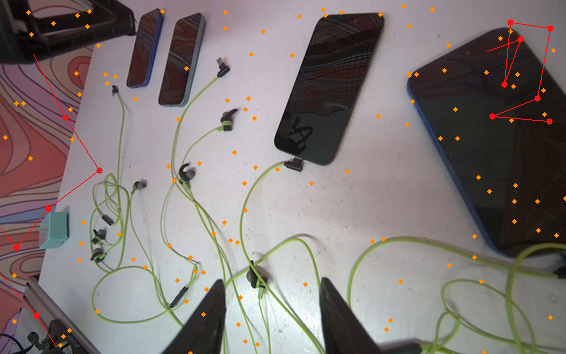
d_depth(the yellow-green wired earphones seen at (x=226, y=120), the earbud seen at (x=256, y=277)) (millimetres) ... 53
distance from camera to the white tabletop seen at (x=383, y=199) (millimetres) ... 178
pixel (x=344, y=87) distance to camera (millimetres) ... 204
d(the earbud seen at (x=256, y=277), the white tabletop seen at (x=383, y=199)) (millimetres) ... 148
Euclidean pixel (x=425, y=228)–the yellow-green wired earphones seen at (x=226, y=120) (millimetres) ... 242
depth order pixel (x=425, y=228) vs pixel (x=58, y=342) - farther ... pixel (x=58, y=342)
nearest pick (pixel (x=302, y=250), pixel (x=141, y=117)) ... pixel (x=302, y=250)
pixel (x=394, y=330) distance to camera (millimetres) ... 160
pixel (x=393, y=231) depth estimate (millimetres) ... 171
